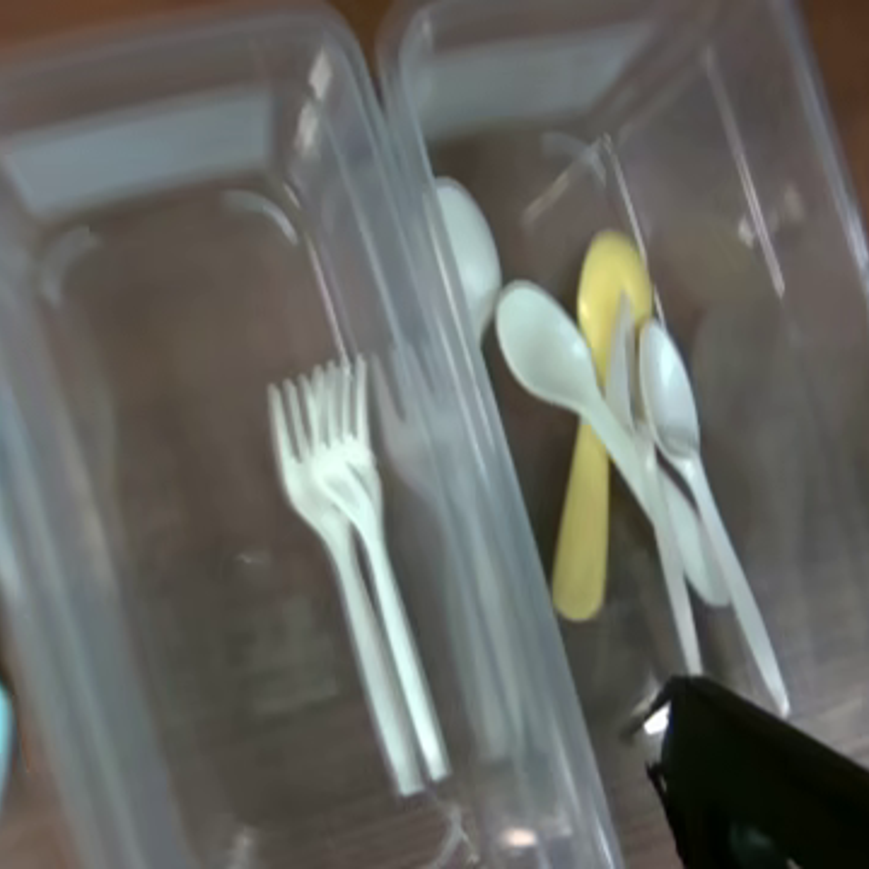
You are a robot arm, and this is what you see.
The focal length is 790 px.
In camera coordinates, the yellow spoon at pixel (614, 276) has a depth of 12.8 in.
The yellow spoon at pixel (614, 276) lies to the gripper's right.
